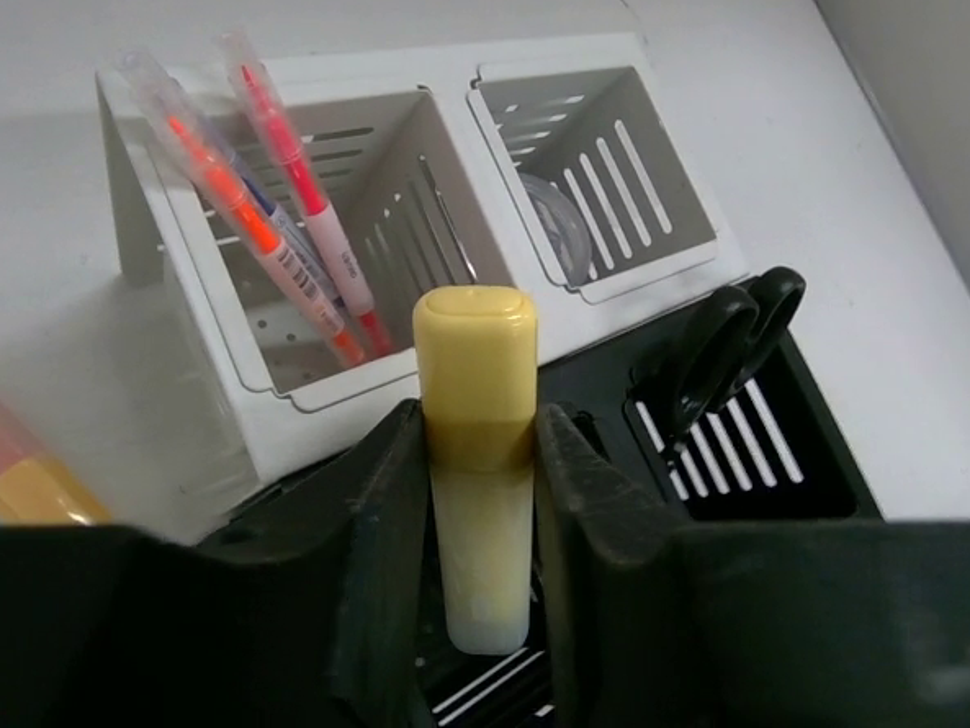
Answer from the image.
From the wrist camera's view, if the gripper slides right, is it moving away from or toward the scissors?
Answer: toward
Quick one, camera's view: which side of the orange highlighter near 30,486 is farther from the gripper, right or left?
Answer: left
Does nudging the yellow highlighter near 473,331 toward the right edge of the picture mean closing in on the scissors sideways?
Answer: yes
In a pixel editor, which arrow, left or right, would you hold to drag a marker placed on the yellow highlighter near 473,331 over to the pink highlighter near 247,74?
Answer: left
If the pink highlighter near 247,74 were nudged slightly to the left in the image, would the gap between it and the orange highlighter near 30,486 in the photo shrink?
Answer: yes
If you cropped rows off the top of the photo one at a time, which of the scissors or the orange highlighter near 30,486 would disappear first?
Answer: the scissors
